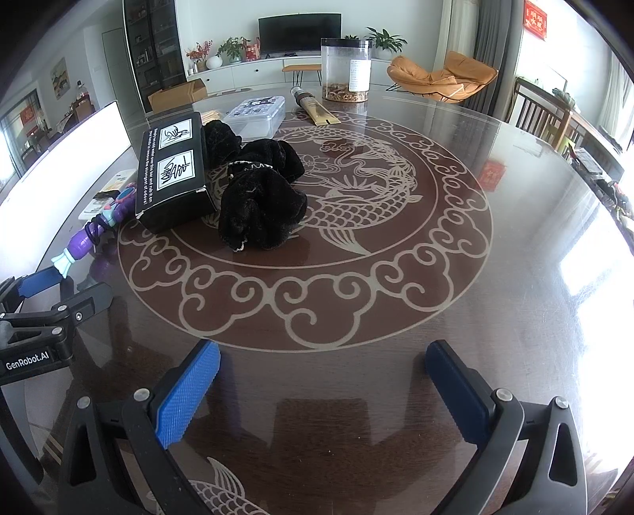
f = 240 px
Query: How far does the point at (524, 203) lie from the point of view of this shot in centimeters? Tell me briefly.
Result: Roughly 19.1cm.
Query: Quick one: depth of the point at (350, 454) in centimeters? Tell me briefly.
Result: Estimated at 8.5cm.
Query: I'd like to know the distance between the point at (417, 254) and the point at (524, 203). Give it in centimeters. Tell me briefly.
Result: Approximately 17.9cm.
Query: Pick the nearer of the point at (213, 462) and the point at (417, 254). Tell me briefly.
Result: The point at (213, 462), it seems.
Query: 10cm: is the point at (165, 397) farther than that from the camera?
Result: nope
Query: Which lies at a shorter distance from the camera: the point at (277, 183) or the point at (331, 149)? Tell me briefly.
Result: The point at (277, 183) sits closer.
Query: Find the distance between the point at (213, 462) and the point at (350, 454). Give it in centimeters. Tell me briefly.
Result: Estimated: 6.5cm.
